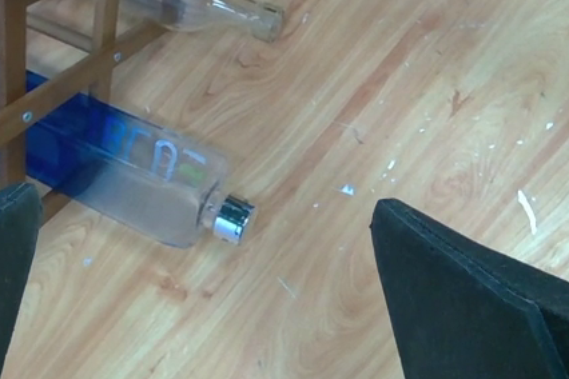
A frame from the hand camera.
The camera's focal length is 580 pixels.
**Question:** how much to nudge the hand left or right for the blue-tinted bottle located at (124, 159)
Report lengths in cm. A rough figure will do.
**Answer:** 6 to the left

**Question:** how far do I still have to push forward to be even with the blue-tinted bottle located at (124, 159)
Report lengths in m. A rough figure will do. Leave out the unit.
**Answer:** 0.17

